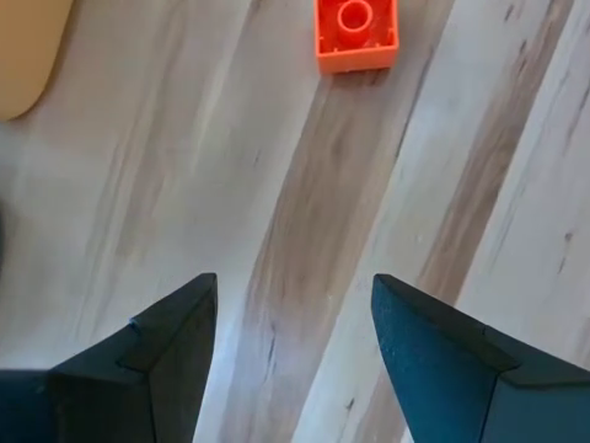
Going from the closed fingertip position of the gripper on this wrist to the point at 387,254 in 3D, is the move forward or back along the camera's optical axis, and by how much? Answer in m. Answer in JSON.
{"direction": "forward", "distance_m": 0.070}

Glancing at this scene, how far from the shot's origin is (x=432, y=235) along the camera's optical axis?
17.7 centimetres

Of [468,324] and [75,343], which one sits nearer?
[468,324]

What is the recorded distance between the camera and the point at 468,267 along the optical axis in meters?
0.175

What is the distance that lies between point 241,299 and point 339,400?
2.52 inches

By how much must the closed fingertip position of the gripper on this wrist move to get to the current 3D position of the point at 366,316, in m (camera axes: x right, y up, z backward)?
(0.030, -0.022, -0.071)

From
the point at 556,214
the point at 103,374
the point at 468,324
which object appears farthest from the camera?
the point at 556,214

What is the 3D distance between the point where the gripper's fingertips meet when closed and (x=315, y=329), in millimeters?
79

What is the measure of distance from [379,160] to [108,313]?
15.3cm

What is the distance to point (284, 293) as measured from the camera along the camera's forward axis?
18.5 cm

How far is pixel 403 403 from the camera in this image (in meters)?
0.091

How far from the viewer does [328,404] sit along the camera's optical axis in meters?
0.182

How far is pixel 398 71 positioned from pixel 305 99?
0.042 meters

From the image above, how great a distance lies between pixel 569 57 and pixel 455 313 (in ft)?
0.475

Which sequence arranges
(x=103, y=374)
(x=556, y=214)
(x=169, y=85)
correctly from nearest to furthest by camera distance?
(x=103, y=374)
(x=556, y=214)
(x=169, y=85)

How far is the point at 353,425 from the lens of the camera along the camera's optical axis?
0.591 feet

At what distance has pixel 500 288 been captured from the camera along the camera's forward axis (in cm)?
17.3

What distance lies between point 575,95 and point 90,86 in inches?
8.79

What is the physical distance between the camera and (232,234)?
0.189 m

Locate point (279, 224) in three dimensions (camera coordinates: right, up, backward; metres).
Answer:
(-0.008, -0.001, -0.186)

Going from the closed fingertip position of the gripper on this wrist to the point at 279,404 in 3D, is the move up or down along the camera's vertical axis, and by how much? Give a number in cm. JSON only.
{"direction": "down", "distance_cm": 6.5}

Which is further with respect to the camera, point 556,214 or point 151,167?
point 151,167

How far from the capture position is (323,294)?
183mm

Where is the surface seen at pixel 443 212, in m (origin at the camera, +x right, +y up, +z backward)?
(0.063, 0.004, -0.176)

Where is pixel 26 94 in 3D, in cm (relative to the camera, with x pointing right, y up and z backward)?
(-13.4, 6.4, -18.8)

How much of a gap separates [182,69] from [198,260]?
0.094 m
